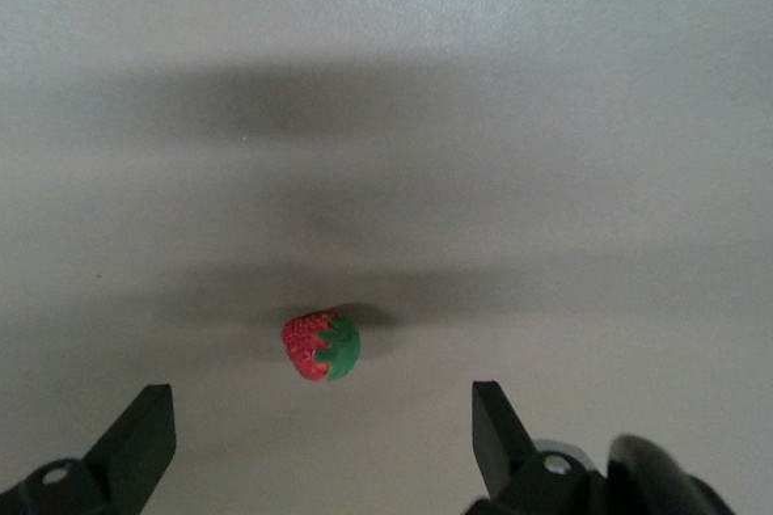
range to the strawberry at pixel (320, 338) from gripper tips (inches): 2.6
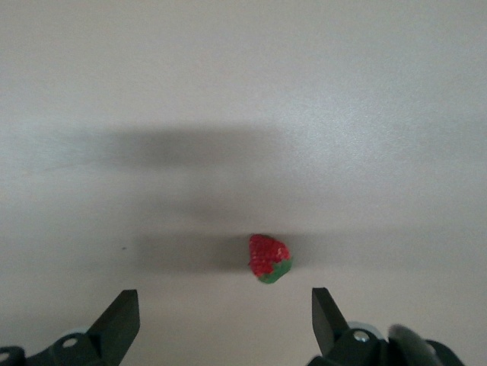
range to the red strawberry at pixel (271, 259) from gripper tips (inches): 2.1
